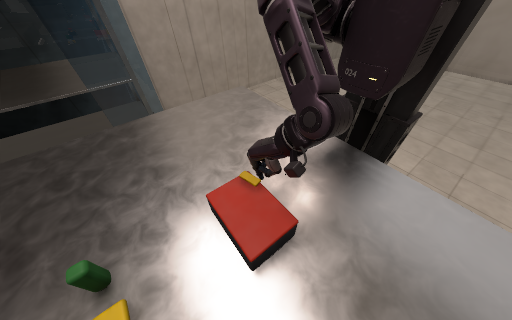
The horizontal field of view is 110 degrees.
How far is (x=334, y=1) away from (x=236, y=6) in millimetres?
2473

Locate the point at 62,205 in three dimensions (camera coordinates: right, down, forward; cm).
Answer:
(-46.5, 10.9, 43.4)

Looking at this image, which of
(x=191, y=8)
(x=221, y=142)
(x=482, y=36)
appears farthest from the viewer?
(x=482, y=36)

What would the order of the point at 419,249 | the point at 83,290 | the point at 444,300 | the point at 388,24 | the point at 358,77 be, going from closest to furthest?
the point at 444,300 → the point at 83,290 → the point at 419,249 → the point at 388,24 → the point at 358,77

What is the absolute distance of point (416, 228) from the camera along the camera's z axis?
0.374m

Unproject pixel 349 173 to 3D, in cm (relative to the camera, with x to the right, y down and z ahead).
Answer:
(25.1, 3.6, 48.5)

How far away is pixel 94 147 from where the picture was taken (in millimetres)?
589

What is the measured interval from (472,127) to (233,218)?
10.411 ft

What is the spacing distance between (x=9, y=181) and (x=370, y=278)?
2.955 feet

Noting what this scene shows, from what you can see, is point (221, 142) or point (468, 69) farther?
point (468, 69)

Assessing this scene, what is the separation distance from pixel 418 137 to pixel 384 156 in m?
1.855

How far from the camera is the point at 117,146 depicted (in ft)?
1.935

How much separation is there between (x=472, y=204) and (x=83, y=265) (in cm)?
225.9

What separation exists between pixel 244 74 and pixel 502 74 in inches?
164.02

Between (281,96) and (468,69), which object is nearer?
(281,96)

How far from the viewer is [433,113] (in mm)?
2354

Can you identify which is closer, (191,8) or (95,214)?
(95,214)

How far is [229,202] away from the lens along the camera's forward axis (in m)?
0.356

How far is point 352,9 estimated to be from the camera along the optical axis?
1.465ft

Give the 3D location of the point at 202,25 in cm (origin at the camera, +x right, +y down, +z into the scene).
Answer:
(-64.0, -160.9, 216.3)

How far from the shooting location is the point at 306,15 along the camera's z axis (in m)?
0.254

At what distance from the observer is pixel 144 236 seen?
0.376 m

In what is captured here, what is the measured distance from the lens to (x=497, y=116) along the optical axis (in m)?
2.269
